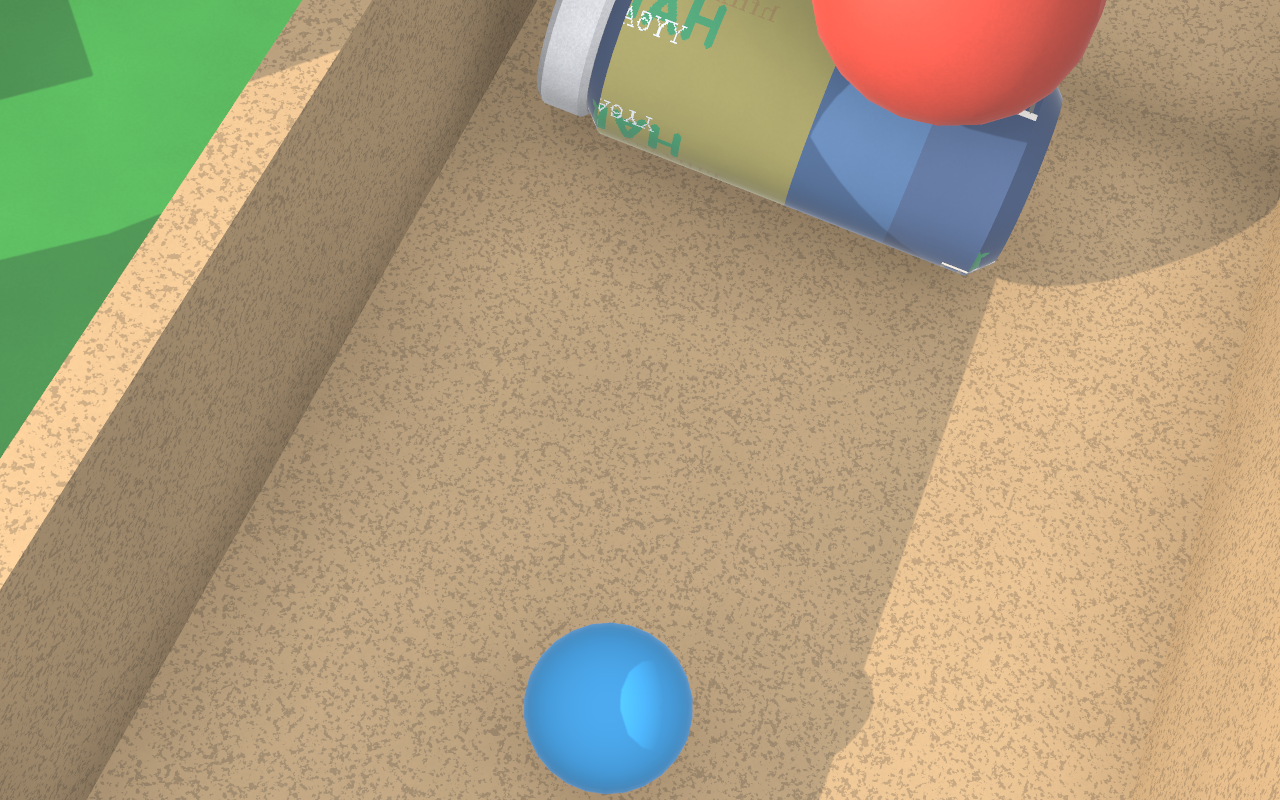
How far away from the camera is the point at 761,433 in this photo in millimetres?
479

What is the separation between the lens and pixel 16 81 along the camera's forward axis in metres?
0.508

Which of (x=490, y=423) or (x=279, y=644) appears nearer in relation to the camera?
(x=279, y=644)

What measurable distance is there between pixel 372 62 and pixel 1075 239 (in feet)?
0.748

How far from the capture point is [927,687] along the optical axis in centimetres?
44.9

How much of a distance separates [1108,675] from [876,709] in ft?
0.208

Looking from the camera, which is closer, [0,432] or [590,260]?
[0,432]

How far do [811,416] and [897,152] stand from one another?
2.96 inches

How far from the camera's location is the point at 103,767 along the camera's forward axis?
1.355 ft

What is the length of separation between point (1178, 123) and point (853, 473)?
0.166 meters

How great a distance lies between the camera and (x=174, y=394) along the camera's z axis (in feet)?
1.180

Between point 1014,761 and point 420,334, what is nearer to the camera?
point 1014,761

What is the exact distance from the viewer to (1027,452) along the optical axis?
486 mm

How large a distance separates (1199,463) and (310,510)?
244 mm

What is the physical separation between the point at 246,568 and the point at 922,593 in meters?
0.174

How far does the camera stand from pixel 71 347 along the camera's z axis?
46.9 centimetres

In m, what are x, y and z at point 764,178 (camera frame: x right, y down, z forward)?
(0.034, -0.061, 0.485)

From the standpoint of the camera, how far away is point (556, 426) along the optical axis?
47.2 centimetres

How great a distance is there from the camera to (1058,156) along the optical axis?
53.8 cm

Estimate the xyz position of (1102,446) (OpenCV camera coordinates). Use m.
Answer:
(0.129, 0.013, 0.490)

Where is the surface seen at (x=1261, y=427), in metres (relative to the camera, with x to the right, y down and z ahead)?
(0.162, 0.007, 0.458)
